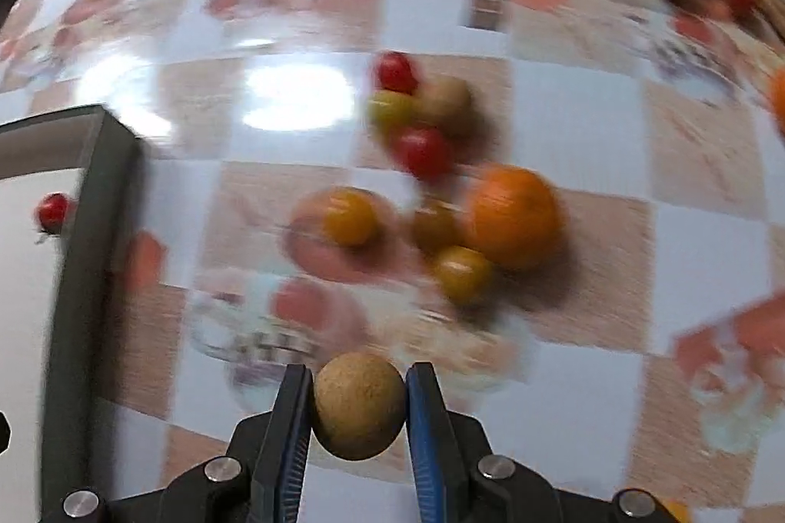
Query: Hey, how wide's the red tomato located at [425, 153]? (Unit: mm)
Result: 21 mm
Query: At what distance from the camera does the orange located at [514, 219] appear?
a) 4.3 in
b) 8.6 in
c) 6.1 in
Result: c)
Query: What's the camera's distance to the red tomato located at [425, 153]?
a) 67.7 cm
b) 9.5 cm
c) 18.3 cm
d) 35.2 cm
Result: c)
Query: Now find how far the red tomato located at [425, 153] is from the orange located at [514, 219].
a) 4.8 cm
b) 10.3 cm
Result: a)
